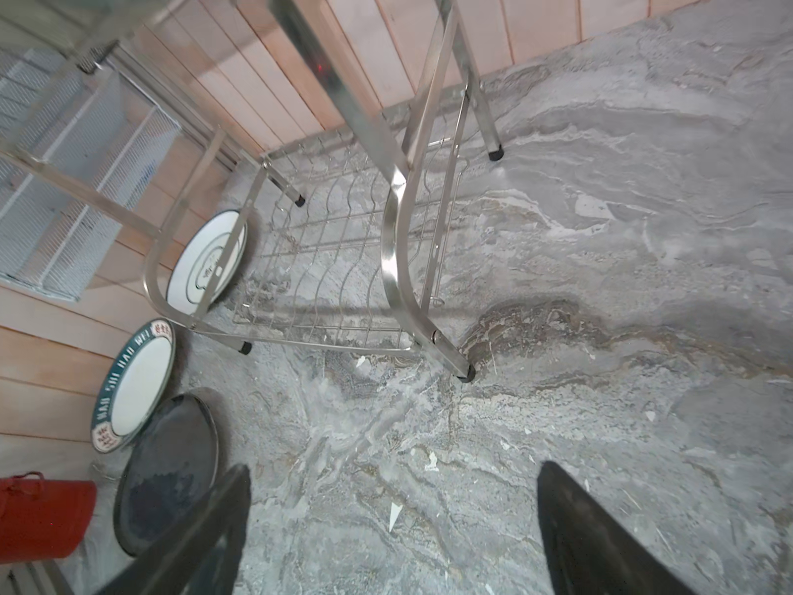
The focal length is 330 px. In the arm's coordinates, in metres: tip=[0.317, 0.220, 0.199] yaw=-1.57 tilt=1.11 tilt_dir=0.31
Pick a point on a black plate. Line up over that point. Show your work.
Black plate: at (169, 476)
Where the gripper would land: (524, 498)
Offset right in the picture ≈ -0.414 m
Offset up in the picture ≈ 0.030 m
Picture right, in the arm's axes = (cos(yaw), sin(yaw)) = (cos(-1.57), sin(-1.57)) = (0.001, -1.000)
Picture up, in the arm's axes = (-sin(yaw), cos(yaw)) = (1.000, 0.001)
Move = offset right × picture right + offset up × picture up = -0.414 × (0.001, -1.000) + 0.030 × (1.000, 0.001) = (0.030, 0.414) m
Goal = tip + move = (0.317, 0.220) + (0.030, 0.414) = (0.347, 0.634) m
Distance to move = √(0.030² + 0.414²) = 0.415 m
Lined up to begin with (within 0.02 m)? 0.415 ≥ 0.02, so no
